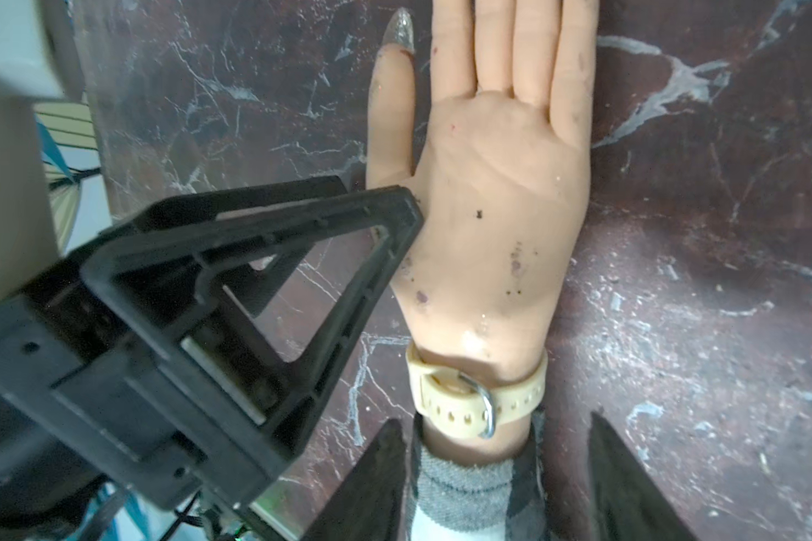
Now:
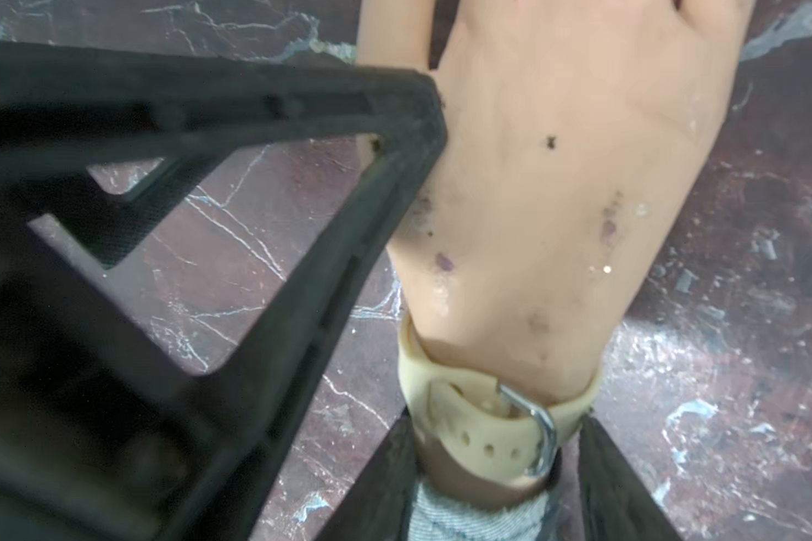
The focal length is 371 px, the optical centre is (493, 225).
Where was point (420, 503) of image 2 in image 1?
[423, 466]
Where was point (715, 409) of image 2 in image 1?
[661, 409]
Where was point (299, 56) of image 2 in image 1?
[353, 166]
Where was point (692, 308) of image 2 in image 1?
[625, 323]
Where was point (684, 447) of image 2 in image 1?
[645, 445]
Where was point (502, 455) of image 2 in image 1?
[460, 420]
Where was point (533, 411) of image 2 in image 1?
[478, 389]
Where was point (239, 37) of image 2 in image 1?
[320, 159]
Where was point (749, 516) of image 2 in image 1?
[713, 512]
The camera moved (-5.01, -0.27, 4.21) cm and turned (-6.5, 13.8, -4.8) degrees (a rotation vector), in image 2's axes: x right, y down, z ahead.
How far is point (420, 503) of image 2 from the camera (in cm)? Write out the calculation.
Match in image 1: (423, 466)
Lens distortion: small, but non-square pixels can throw off triangulation
Depth by eye: about 9.5 cm
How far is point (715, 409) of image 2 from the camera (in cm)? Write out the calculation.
Match in image 1: (661, 409)
Lens distortion: small, but non-square pixels can throw off triangulation
Depth by eye: about 12.3 cm
